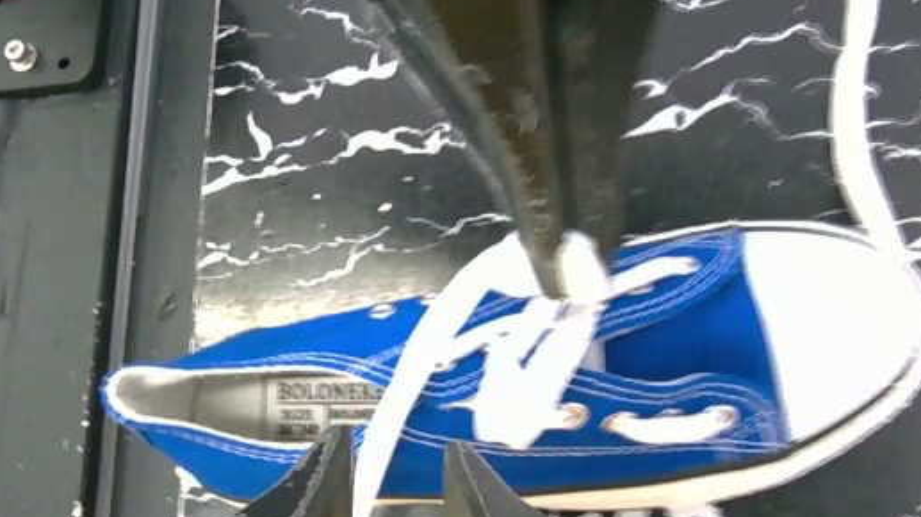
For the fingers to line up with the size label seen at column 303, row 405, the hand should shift 33 mm left.
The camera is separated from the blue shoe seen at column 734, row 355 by 210 mm.
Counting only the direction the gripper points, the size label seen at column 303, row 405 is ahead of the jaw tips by 73 mm.
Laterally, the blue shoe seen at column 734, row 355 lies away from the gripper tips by 103 mm right.
